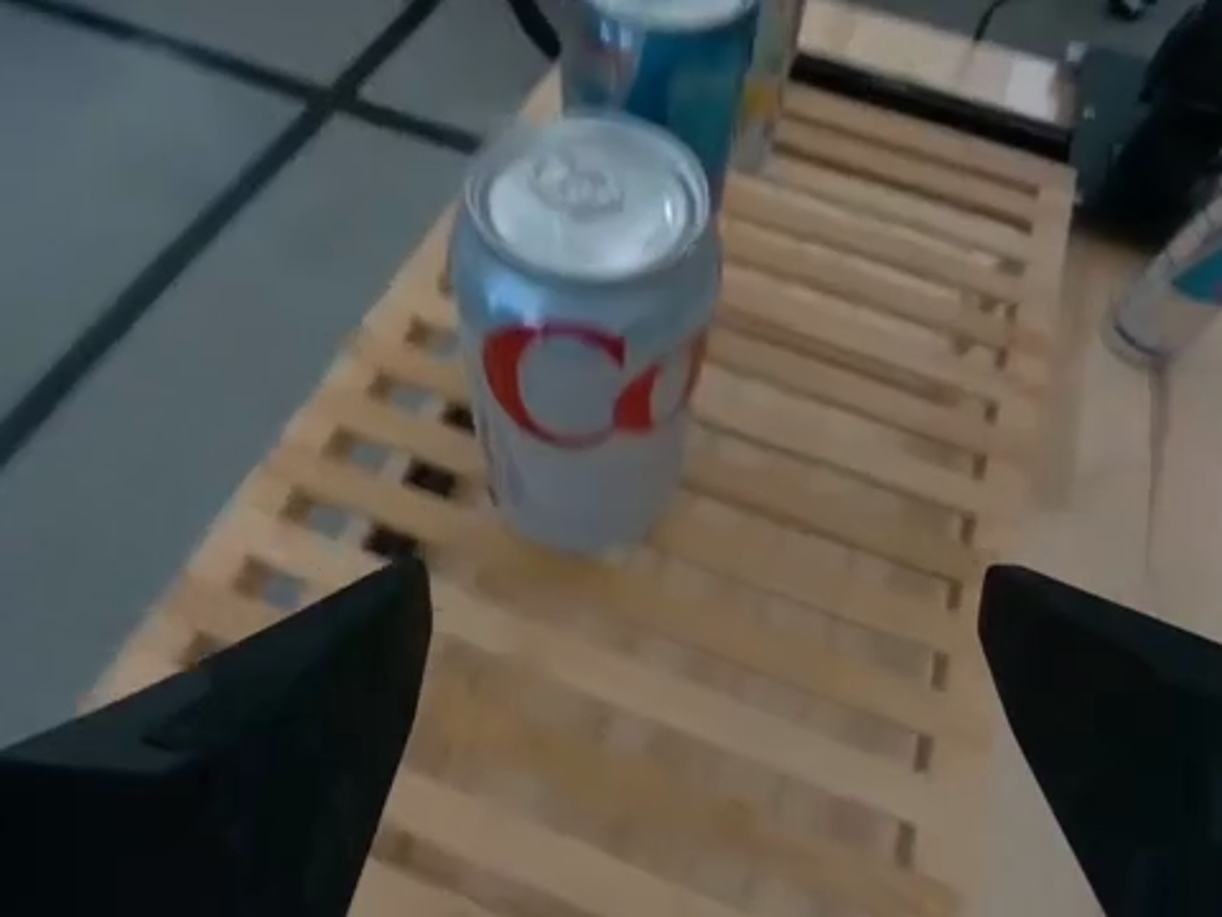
Operator: Could a parallel gripper set to 3 cm close around the can?
Robot: No.
Operator: How far does the can lie from the point of view of this shot, in cm? Roughly is fine.
Robot: 18 cm.
